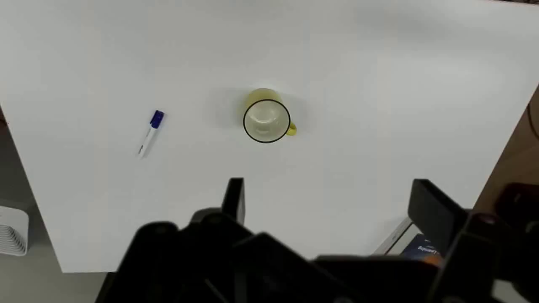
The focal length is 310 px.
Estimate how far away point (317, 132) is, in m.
0.76
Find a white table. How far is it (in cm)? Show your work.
Pixel: (105, 210)
Edges: (12, 136), (509, 136)
Span in the image = 509 - 12 = 497 px
Real span ~ 121.5 cm
Distance from the camera = focal length * real span / span in the image = 310 * 121.5 / 497 = 75.8 cm
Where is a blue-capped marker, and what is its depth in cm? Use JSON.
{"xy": [150, 132], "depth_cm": 71.0}
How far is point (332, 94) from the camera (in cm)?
70.9
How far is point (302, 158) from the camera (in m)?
0.80
